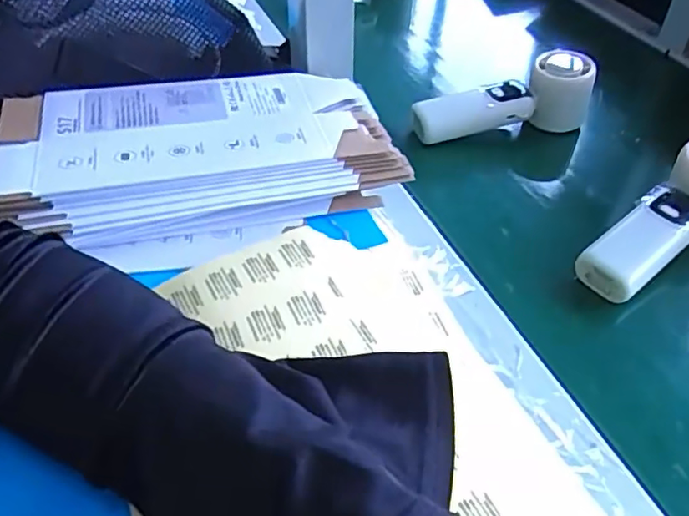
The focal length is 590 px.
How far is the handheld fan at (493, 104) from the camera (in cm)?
51.6
